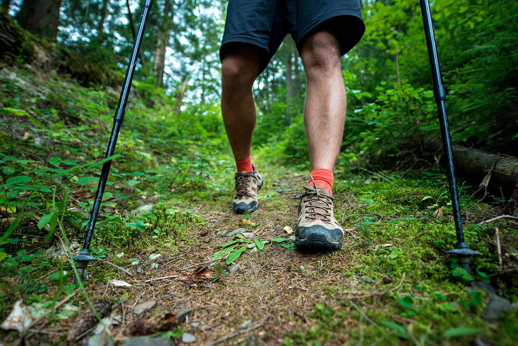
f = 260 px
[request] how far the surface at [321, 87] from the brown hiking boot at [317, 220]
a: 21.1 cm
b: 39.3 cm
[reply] b
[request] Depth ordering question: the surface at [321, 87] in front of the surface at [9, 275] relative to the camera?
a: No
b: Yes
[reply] a
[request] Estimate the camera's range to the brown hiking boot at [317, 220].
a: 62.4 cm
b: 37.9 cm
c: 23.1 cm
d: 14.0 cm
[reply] a
